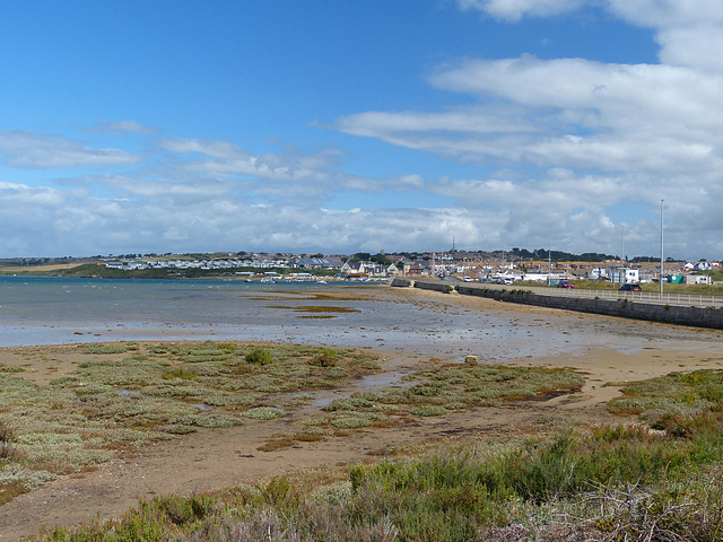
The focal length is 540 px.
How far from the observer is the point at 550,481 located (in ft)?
19.3

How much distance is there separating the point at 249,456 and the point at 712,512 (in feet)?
24.9

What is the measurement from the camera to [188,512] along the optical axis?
5.82m

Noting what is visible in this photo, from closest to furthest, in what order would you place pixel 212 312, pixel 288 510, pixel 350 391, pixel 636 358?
pixel 288 510 < pixel 350 391 < pixel 636 358 < pixel 212 312

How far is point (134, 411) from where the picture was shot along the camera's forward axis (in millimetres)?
13047

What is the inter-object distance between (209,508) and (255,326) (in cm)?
3417

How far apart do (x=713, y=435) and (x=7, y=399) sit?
1549cm

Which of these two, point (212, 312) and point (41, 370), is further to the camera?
point (212, 312)

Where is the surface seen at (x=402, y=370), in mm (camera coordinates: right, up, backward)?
(1571, -3809, -20578)

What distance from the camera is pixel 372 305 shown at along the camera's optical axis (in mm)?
67375

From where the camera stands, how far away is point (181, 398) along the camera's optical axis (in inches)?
603

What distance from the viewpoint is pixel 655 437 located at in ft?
28.1

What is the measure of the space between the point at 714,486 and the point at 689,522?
1152mm

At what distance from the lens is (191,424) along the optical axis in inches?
481

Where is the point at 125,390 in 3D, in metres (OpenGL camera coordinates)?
(-7.04, -3.56, -16.16)

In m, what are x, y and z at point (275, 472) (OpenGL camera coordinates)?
(-1.41, -3.30, -8.84)

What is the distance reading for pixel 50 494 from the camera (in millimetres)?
7879

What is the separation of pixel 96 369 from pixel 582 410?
52.1 feet

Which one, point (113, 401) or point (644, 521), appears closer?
point (644, 521)

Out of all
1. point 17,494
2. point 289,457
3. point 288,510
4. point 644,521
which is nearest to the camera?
point 644,521

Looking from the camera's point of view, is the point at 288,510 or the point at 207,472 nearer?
the point at 288,510

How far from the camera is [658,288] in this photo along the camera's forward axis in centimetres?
7269

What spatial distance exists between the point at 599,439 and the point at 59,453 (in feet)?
29.5
